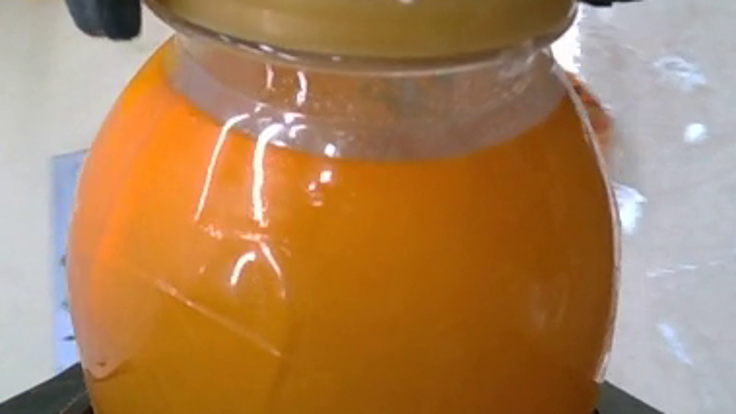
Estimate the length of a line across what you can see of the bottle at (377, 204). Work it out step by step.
Physical size ≈ 5.4 cm
Edge pixels: (76, 204), (610, 204)
Size in the image = 610 − 76 = 534 px
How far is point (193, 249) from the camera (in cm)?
6.5
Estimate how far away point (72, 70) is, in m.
0.517
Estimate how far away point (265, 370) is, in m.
0.065
